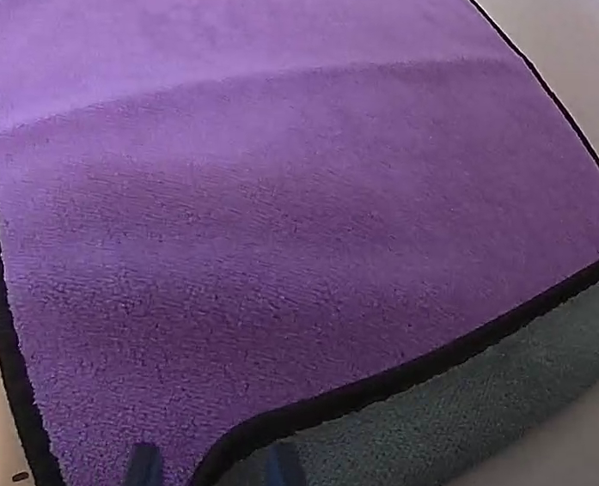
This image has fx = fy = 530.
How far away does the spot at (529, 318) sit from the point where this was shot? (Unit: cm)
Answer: 17.6 cm
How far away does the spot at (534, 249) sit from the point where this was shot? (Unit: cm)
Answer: 20.9 cm
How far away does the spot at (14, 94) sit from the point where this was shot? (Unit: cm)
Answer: 17.7 cm
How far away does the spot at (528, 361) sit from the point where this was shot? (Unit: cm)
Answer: 16.9 cm
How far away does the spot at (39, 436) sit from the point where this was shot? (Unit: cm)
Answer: 12.3 cm
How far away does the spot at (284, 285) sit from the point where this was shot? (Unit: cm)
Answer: 16.6 cm
